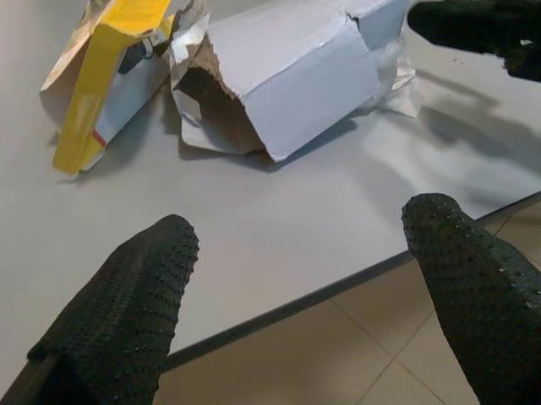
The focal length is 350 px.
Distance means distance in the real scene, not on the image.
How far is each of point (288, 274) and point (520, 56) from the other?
0.622ft

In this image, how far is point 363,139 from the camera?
24.0 centimetres

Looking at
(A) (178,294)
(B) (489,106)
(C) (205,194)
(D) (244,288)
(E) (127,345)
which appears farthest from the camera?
(B) (489,106)

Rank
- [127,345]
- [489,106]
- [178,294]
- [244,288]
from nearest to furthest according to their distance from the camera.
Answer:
[127,345], [178,294], [244,288], [489,106]

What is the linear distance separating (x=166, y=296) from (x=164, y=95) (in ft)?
0.77

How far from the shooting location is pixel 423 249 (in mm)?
89

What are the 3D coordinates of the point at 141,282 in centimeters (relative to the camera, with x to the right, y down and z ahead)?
(-2.6, 1.6, 6.7)

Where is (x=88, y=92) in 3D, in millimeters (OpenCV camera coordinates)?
(-111, -66, 203)

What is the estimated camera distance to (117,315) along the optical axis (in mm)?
60

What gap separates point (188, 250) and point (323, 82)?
0.16m

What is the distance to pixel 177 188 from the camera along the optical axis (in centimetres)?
21.0

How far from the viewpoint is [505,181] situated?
20.7 cm

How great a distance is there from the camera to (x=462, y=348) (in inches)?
2.77

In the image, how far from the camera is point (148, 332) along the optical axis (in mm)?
68

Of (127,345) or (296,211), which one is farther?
(296,211)

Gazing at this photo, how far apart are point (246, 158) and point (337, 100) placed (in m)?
0.07

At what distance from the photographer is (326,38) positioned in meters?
0.21

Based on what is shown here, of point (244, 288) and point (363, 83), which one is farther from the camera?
point (363, 83)

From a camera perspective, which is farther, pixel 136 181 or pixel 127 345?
pixel 136 181

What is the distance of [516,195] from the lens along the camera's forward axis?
199 mm

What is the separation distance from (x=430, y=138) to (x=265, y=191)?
12.5 centimetres

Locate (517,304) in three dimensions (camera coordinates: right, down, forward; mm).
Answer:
(42, 17, 59)

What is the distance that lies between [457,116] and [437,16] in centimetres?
7.2
